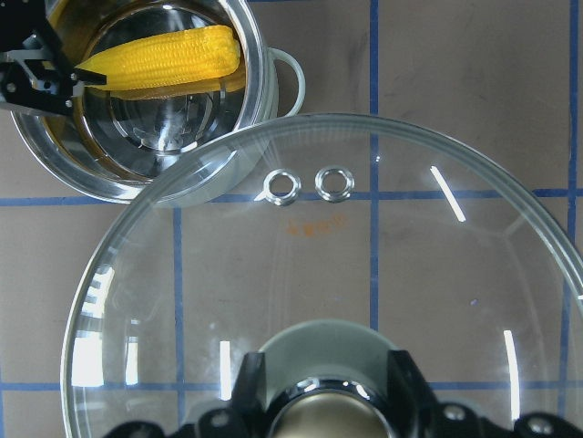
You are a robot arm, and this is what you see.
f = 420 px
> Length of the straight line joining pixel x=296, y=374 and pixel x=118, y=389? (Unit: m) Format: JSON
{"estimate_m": 0.113}
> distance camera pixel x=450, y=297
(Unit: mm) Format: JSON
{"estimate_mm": 513}
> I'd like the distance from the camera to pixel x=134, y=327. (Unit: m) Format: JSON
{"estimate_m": 0.218}
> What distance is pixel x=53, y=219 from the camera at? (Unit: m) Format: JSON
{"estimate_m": 0.522}
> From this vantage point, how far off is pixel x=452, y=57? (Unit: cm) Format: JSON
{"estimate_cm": 49.6}
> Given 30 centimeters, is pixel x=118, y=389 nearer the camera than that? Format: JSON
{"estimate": true}
